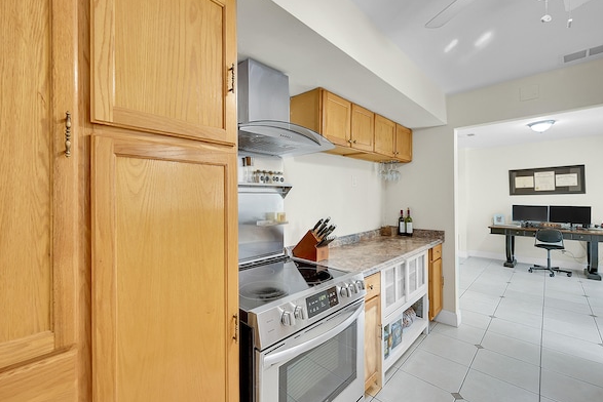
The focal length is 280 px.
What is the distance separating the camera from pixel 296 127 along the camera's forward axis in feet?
5.17

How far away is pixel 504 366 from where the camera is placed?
7.53 feet

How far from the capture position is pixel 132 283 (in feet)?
2.69

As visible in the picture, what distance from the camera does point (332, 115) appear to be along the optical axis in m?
2.13

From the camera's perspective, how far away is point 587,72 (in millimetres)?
2362

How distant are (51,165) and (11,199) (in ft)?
0.36

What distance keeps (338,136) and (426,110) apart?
990mm

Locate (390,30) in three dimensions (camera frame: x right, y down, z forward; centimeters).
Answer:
(59, -114, 187)

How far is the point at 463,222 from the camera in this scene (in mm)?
6299

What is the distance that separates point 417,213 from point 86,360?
318 cm

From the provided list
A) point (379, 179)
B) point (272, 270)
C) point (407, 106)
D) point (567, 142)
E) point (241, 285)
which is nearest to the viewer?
point (241, 285)

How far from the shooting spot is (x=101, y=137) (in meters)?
0.76

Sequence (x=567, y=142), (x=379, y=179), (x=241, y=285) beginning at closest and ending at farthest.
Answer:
(x=241, y=285), (x=379, y=179), (x=567, y=142)

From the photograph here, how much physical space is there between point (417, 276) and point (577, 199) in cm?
466

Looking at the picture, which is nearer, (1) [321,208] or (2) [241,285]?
(2) [241,285]

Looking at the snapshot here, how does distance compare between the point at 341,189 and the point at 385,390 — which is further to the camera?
the point at 341,189

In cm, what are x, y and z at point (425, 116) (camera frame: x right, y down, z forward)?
(120, -83, 276)

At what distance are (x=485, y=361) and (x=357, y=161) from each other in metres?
2.08

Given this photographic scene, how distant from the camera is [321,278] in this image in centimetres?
163

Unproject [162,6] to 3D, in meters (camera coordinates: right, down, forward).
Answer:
(-0.45, -0.63, 0.89)

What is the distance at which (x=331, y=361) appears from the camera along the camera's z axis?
153 cm

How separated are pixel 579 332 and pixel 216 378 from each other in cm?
362

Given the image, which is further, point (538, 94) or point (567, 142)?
point (567, 142)
